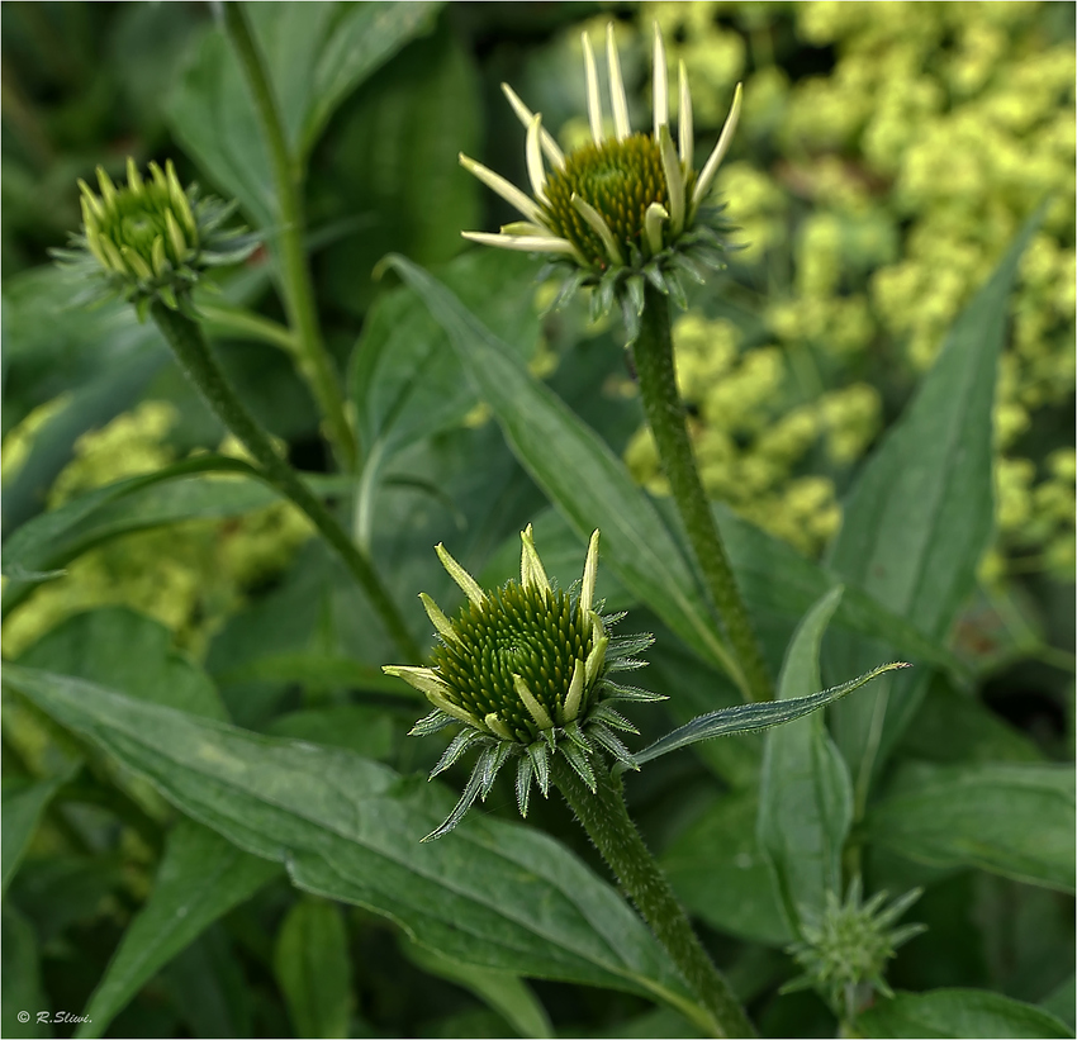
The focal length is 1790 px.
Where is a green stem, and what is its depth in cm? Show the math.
Pixel: (693, 490)
Edge pixels: (648, 285), (758, 699)
Size in the image = √((758 - 648)² + (699 - 285)²) = 428 px
True size ≈ 7.2 cm
Depth = focal length · true size / size in the image = 1790 · 7.2 / 428 = 30.1 cm
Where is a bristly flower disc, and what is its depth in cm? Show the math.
Pixel: (526, 678)
Edge pixels: (447, 832), (528, 526)
Size in the image = √((528 - 447)² + (832 - 526)²) = 317 px
True size ≈ 4.3 cm
Depth = focal length · true size / size in the image = 1790 · 4.3 / 317 = 24.3 cm
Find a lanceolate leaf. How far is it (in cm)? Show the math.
Pixel: (924, 513)
Edge pixels: (858, 797), (1030, 219)
Size in the image = √((1030 - 858)² + (797 - 219)²) = 603 px
True size ≈ 12.0 cm
Depth = focal length · true size / size in the image = 1790 · 12.0 / 603 = 35.6 cm
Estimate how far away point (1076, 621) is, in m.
0.443
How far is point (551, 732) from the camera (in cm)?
24.1
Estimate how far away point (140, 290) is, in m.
0.300
